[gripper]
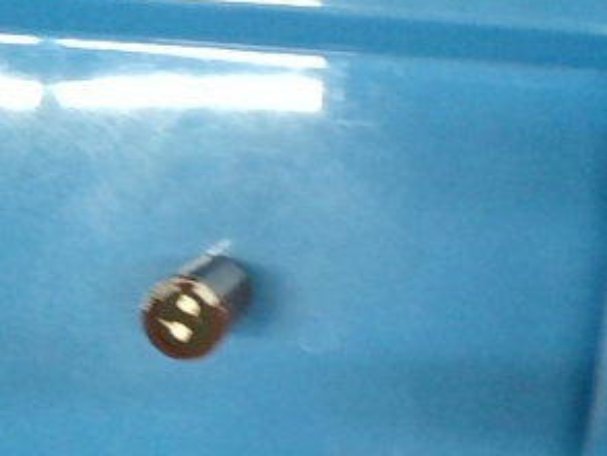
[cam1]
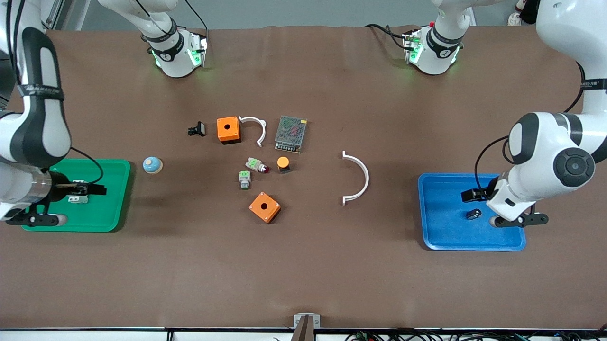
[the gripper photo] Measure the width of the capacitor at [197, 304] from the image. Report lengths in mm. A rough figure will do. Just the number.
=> 29
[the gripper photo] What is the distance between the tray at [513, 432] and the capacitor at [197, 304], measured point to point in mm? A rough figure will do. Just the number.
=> 141
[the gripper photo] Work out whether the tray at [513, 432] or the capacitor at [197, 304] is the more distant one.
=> tray
